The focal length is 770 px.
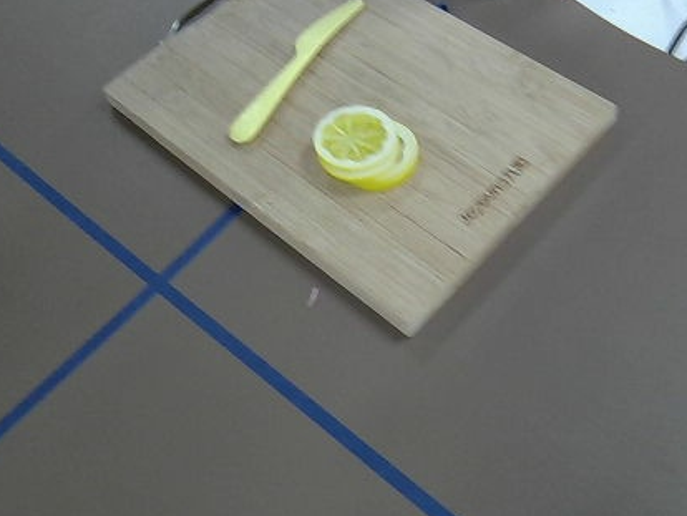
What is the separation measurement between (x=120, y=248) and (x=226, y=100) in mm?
143

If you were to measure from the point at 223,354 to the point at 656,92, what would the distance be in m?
0.380

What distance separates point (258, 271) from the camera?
54.1 centimetres

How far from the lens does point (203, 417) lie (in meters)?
0.488

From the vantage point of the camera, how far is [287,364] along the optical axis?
50.0cm

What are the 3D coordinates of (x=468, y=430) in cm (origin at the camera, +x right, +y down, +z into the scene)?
(7.6, 10.5, 46.3)

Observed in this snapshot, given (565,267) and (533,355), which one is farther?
(565,267)

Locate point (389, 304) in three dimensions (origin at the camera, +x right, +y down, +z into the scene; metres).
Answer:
(0.030, 0.030, 0.500)

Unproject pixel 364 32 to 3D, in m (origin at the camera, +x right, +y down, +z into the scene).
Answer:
(0.017, -0.184, 0.632)

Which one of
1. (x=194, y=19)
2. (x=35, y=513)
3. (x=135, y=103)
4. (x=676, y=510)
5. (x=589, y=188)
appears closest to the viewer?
(x=676, y=510)

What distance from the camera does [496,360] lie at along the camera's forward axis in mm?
485

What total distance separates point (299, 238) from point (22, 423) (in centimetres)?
21.6

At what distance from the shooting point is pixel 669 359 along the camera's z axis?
18.57 inches

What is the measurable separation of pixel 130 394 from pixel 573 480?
28.3cm

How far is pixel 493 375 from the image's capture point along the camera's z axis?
0.479 m

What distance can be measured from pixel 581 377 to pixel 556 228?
0.112m

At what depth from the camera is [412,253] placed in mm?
516

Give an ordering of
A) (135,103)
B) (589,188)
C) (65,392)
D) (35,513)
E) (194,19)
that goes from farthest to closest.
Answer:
(194,19), (135,103), (589,188), (65,392), (35,513)

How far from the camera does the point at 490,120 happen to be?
569mm

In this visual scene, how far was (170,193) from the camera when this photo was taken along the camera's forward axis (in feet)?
1.927

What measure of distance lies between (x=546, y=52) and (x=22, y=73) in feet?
1.449

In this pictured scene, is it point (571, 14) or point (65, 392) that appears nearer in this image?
point (65, 392)

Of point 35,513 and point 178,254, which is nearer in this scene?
point 35,513
